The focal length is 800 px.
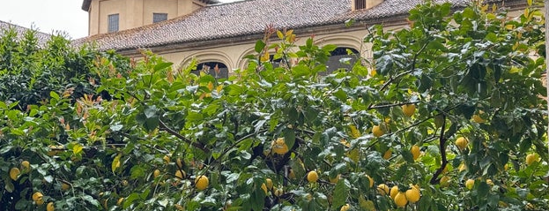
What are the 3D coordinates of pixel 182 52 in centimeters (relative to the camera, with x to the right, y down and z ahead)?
(-303, -175, 2643)

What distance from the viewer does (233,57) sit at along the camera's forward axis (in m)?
25.7

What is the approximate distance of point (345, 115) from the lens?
356cm

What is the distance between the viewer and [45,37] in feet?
102

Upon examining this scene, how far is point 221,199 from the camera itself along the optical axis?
134 inches

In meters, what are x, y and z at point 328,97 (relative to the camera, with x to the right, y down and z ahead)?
(0.23, -0.03, 3.42)

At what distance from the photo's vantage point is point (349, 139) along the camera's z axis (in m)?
3.40

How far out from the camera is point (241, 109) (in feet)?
11.5

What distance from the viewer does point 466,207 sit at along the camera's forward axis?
3.97 m

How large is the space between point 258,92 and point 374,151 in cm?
59

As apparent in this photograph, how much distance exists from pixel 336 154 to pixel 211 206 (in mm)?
565

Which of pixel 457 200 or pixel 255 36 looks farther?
pixel 255 36

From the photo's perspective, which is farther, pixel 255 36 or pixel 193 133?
pixel 255 36

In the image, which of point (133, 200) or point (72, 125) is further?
point (72, 125)

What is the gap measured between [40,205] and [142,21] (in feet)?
88.0

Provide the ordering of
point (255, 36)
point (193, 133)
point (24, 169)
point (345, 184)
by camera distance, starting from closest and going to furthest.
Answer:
point (345, 184) < point (193, 133) < point (24, 169) < point (255, 36)

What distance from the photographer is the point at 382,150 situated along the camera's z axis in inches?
132

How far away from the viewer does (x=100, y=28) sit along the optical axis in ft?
104

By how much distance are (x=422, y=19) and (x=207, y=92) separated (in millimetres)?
1019

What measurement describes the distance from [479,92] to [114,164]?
6.18 feet

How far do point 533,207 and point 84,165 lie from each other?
8.15 ft

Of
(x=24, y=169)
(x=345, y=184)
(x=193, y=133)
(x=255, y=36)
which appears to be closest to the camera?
(x=345, y=184)

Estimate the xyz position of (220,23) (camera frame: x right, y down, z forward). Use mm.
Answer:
(-1835, -2797, 27294)
